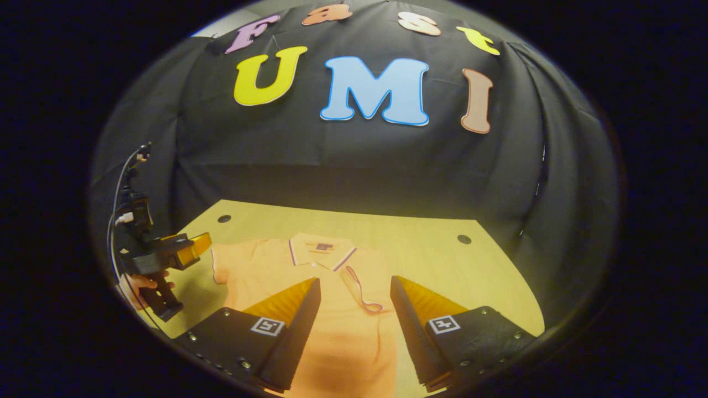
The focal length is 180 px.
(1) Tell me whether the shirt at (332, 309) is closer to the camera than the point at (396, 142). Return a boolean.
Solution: true
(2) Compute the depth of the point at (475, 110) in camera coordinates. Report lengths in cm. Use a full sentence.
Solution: The camera is separated from the point at (475, 110) by 42.7 centimeters.
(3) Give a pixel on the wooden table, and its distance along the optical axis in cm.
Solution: (442, 260), 40.7 centimeters
